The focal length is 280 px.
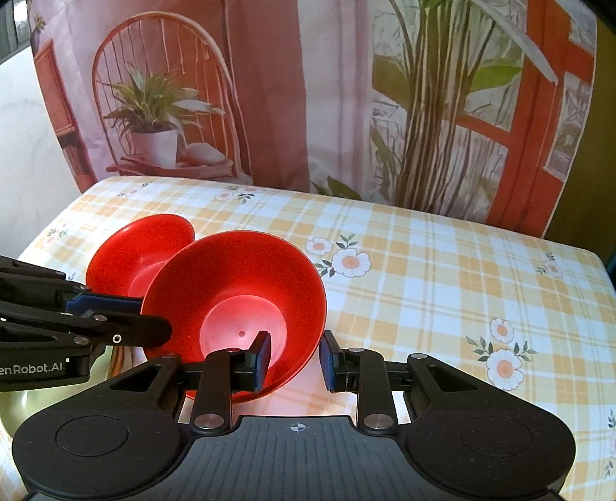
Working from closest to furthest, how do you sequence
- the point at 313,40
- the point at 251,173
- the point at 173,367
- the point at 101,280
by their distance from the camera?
the point at 173,367
the point at 101,280
the point at 313,40
the point at 251,173

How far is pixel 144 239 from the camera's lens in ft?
0.921

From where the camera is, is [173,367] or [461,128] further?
[461,128]

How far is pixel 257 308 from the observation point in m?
0.194

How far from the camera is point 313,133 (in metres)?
0.395

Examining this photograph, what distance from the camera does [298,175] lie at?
0.466 metres

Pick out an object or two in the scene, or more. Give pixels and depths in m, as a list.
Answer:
- tilted red bowl (239,305): 0.197 m
- lone red bowl (143,251): 0.283 m

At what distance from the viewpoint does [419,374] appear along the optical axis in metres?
0.077

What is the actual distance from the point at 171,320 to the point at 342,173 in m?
0.349

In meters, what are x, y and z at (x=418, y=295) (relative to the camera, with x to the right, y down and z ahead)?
(0.114, 0.023, 0.247)

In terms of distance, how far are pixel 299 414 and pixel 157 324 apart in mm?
113

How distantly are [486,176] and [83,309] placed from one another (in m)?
0.449

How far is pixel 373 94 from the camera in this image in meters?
0.316

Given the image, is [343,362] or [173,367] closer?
[173,367]

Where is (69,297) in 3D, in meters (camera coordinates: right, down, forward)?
(-0.134, 0.016, 0.133)

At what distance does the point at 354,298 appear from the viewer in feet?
0.825

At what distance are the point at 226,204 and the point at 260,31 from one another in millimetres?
258

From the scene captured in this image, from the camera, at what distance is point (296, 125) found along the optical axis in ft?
1.299
